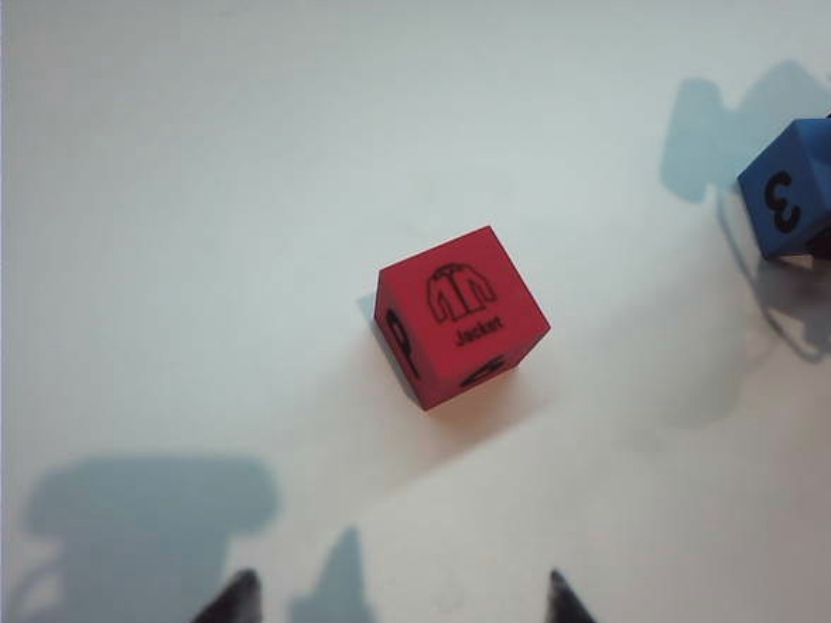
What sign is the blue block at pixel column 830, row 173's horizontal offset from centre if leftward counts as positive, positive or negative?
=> negative
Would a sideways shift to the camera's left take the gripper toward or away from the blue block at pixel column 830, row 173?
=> away from
